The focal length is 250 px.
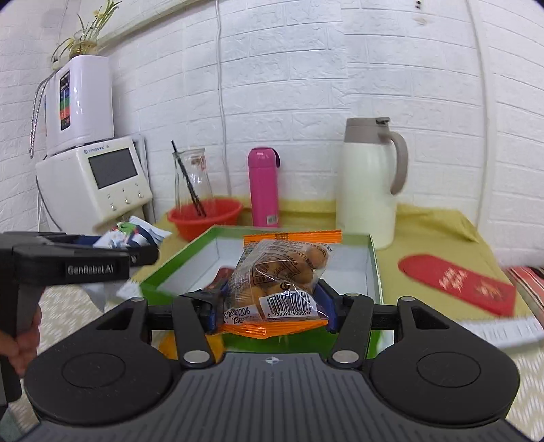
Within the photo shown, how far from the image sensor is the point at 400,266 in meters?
0.41

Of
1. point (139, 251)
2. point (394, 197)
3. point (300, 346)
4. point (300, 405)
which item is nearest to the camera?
point (300, 405)

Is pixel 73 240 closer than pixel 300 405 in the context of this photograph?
No

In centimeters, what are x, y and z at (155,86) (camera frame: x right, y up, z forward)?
(-36.4, 41.8, 64.3)

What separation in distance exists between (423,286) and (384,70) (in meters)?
0.46

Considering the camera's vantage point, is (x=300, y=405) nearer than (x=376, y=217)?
Yes

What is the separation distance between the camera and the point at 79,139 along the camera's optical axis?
537 millimetres

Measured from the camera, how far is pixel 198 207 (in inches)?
23.06

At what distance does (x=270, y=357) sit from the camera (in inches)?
2.26

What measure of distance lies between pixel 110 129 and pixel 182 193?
38.0 centimetres

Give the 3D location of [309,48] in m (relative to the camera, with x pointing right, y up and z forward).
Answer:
(0.084, 0.408, 0.494)

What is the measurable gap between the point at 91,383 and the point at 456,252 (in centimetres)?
57.6

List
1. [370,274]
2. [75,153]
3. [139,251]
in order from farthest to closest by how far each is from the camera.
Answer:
[75,153] > [370,274] > [139,251]

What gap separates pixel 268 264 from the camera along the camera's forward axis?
0.13m

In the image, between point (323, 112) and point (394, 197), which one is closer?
point (394, 197)

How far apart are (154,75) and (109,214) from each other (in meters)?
0.44

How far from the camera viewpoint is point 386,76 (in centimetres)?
46.6

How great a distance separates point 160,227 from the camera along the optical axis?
26.34 inches

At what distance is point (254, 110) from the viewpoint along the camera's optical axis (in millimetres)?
590

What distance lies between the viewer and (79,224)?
0.60 m

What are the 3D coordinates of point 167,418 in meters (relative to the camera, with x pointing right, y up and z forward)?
(-0.020, -0.038, 0.035)

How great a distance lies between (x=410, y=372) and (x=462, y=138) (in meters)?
0.62

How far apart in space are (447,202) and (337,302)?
0.58 meters
